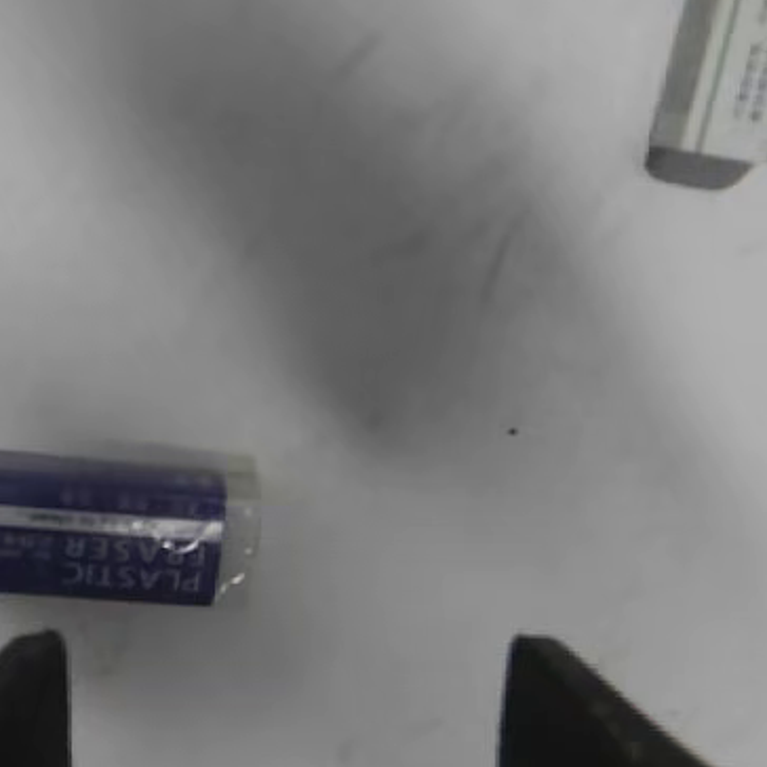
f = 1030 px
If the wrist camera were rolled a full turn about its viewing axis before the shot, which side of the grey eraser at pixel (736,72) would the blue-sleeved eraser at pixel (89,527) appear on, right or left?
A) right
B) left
B
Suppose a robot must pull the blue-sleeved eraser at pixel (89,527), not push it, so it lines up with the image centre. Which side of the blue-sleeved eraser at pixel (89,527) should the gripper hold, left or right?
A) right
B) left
A
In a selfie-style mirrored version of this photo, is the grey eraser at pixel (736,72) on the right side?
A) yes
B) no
B
